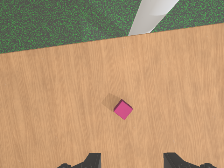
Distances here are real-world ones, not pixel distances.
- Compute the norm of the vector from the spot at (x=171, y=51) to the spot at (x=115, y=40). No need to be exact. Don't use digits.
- Thirteen centimetres
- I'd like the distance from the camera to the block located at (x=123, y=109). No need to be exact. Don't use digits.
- Thirty-four centimetres
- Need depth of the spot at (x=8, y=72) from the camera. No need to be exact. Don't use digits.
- Thirty-seven centimetres
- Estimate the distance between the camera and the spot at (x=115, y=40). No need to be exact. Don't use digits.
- Thirty-six centimetres
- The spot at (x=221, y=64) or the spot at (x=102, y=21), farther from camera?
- The spot at (x=102, y=21)
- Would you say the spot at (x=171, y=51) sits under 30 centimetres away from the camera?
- No
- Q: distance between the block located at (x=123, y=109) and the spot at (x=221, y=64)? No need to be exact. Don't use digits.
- Twenty-five centimetres
